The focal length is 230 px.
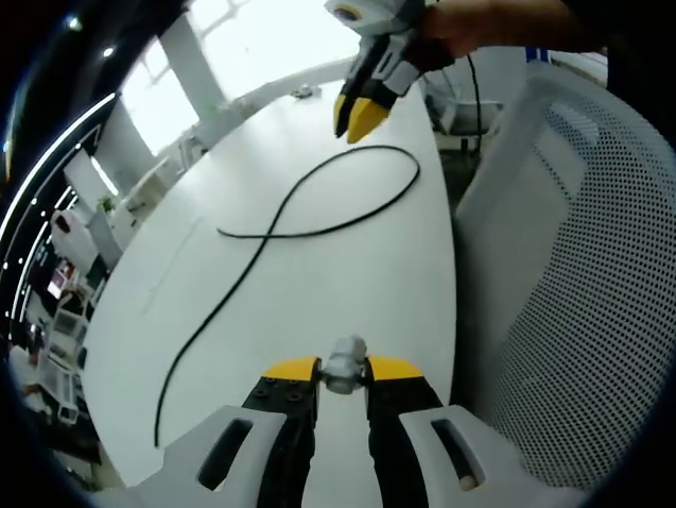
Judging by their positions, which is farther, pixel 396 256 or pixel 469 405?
pixel 396 256

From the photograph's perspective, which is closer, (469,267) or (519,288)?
(519,288)

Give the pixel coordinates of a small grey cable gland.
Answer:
(345, 358)

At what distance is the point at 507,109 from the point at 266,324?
0.369m

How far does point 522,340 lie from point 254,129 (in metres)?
1.260

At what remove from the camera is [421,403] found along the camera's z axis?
6.1 centimetres

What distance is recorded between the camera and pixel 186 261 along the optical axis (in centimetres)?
40.4

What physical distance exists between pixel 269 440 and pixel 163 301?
1.511 feet

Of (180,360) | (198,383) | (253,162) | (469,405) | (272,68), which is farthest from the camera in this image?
(272,68)

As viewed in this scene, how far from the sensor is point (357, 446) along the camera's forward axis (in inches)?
5.86

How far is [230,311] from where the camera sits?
0.287 metres

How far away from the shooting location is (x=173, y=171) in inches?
86.87

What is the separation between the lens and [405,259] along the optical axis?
0.857 ft

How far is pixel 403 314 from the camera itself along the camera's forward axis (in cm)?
22.2

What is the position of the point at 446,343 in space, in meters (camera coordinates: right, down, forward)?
(0.105, 0.087, 0.188)

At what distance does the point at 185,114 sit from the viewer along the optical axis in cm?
200.4

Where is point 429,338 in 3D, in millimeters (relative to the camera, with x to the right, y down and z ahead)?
(90, 83, 197)

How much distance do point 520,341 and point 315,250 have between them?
10.62 inches
